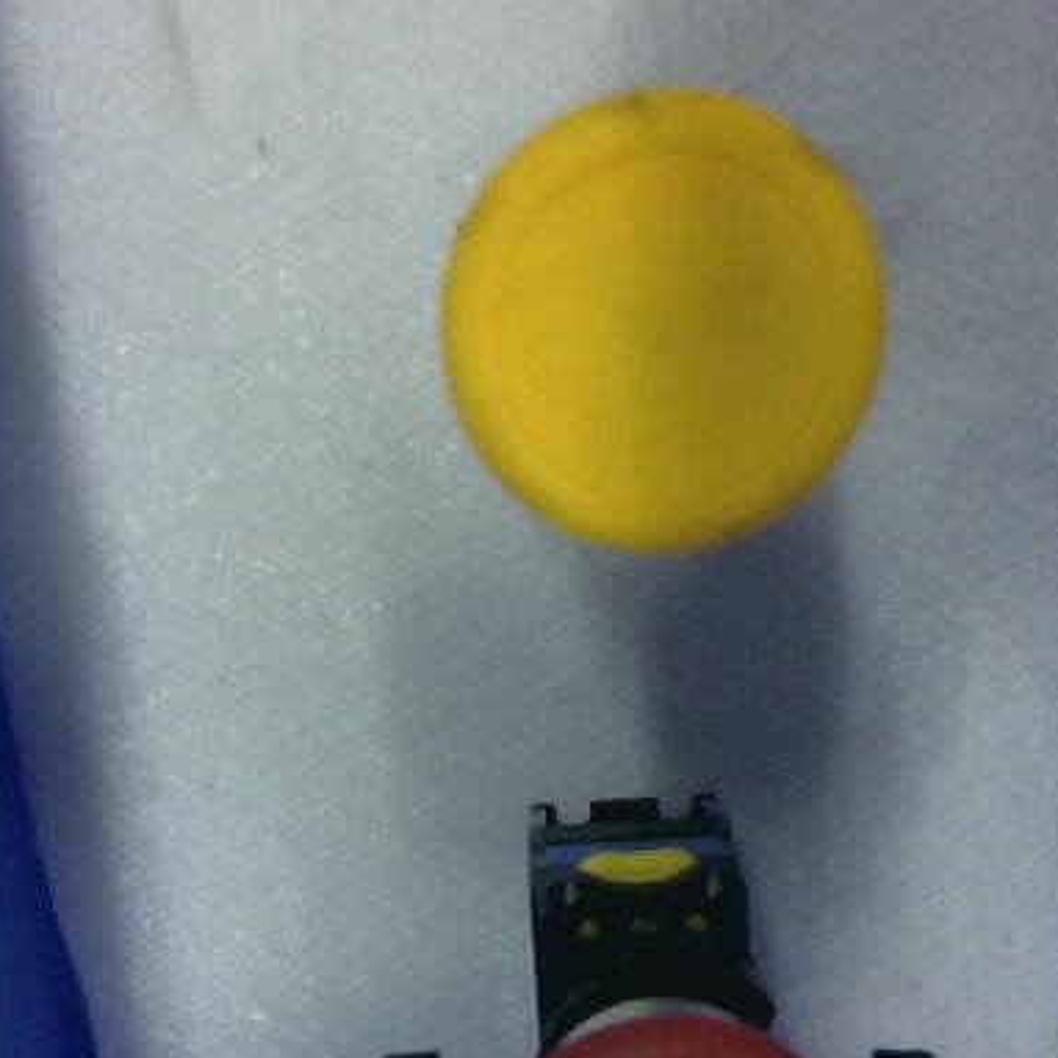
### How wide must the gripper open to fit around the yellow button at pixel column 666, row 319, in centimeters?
3.9 cm

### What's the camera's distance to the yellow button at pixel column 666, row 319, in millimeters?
112 mm

